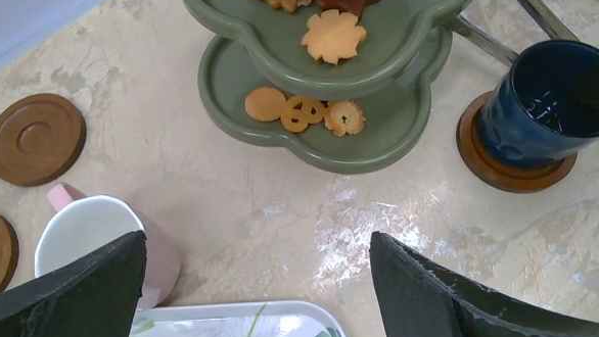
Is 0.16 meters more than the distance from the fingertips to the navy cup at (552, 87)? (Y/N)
N
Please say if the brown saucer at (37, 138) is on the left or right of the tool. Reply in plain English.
From the hand's current position, the brown saucer at (37, 138) is to the left.
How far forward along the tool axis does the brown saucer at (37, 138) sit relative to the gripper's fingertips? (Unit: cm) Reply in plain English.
The approach-axis offset between the TCP and the brown saucer at (37, 138) is 24.2 centimeters.
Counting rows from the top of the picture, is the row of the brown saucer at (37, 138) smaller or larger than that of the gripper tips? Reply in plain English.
The row number is smaller for the brown saucer at (37, 138).
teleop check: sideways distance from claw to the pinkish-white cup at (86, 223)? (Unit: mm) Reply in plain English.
The TCP must translate sideways to align with the pinkish-white cup at (86, 223), by 138 millimeters left.
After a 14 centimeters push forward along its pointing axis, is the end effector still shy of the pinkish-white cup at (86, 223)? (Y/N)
N
